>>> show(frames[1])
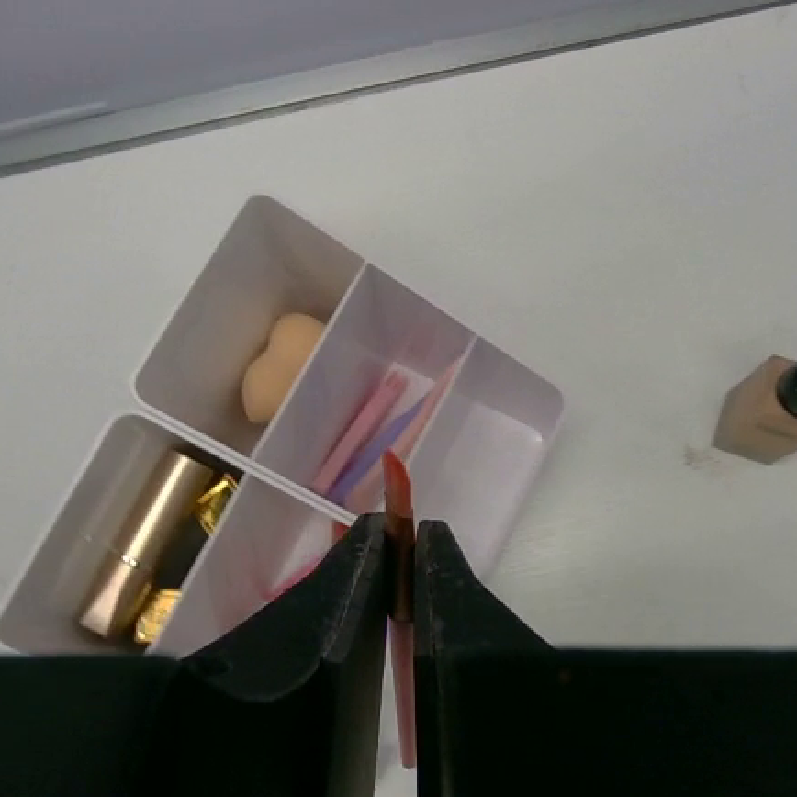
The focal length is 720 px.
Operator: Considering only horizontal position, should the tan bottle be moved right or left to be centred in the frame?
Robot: Left
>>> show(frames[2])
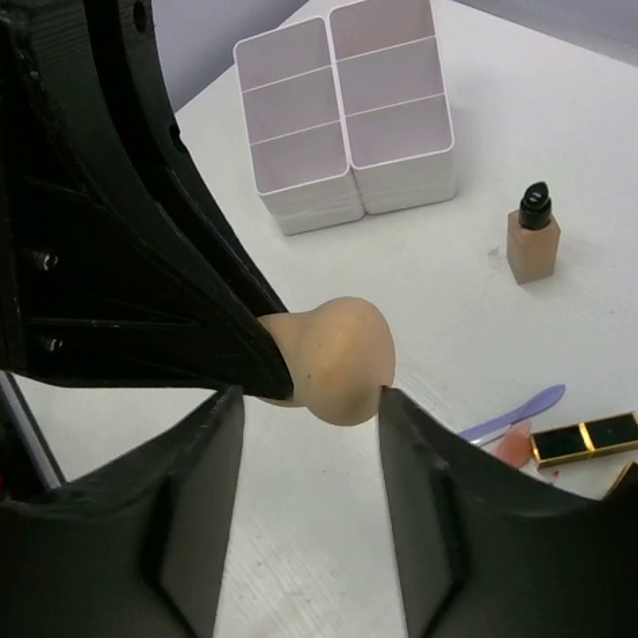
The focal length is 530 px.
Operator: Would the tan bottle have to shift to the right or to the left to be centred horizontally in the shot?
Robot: Left
